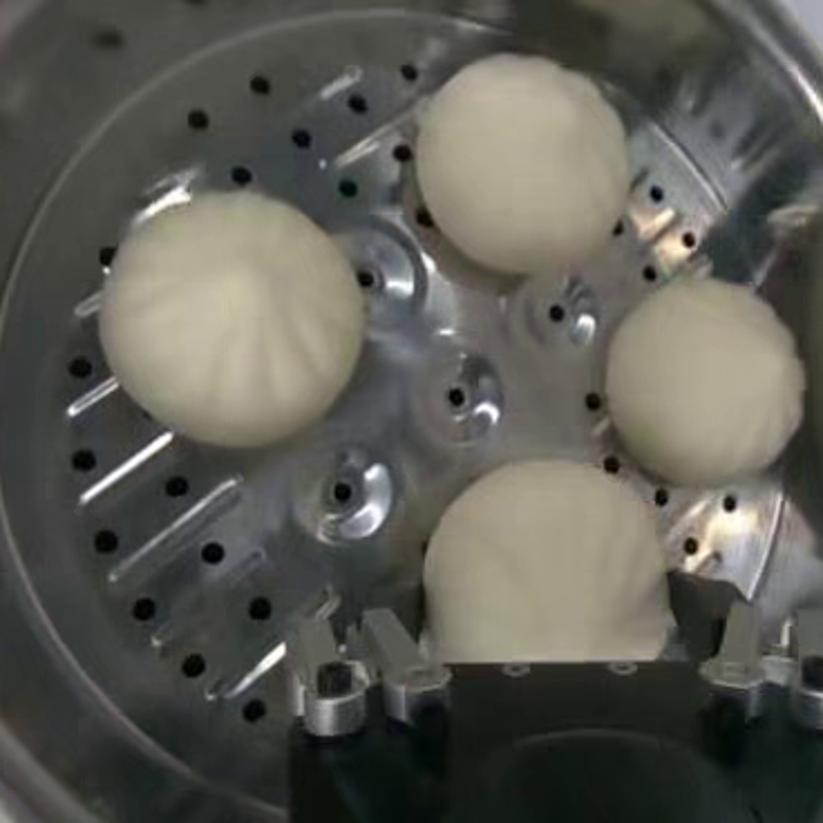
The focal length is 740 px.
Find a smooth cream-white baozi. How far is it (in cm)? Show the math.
Pixel: (231, 309)
Endpoints: (141, 228), (325, 411)
Apparent size = sqrt((325 - 141)^2 + (411 - 228)^2) = 260 px
Actual size ≈ 7.0 cm
Depth = focal length * actual size / apparent size = 740 * 7.0 / 260 = 19.9 cm
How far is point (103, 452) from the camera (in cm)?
21.8
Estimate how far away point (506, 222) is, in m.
0.240
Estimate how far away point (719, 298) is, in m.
0.258
